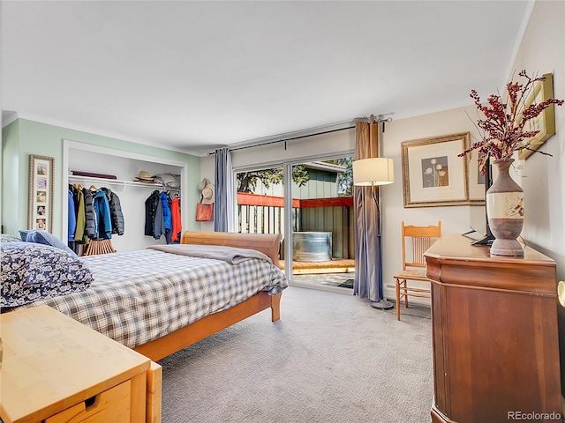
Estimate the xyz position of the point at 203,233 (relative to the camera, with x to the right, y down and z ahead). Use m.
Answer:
(-0.94, 0.27, 3.51)

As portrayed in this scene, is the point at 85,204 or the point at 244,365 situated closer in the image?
the point at 244,365

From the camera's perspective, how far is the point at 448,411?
1190mm

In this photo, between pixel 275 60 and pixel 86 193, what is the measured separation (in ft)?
11.6

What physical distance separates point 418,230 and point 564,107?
213 cm

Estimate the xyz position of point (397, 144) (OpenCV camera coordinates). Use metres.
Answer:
(1.38, -0.81, 3.56)

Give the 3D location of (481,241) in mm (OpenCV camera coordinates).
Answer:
(1085, 166, 1613)

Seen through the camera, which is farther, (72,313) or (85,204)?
(85,204)

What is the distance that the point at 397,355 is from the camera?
2137 mm

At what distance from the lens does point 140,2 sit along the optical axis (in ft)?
5.57

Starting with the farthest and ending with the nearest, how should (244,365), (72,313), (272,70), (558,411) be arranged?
1. (272,70)
2. (244,365)
3. (72,313)
4. (558,411)

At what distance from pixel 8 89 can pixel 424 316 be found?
4531 mm

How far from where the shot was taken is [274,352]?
220cm

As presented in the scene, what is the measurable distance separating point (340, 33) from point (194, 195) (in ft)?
13.2

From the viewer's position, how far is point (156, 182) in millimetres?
5453

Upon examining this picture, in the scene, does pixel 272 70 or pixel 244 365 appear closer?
pixel 244 365

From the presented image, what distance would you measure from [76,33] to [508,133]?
8.51 feet

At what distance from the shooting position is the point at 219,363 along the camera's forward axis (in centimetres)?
204

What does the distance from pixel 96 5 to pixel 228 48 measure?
32.0 inches

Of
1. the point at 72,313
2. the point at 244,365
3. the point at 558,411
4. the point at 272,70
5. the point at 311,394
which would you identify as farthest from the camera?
the point at 272,70

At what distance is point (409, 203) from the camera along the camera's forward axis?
345cm

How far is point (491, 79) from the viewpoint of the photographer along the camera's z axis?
2668mm

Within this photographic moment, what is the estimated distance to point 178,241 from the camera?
5.43 m
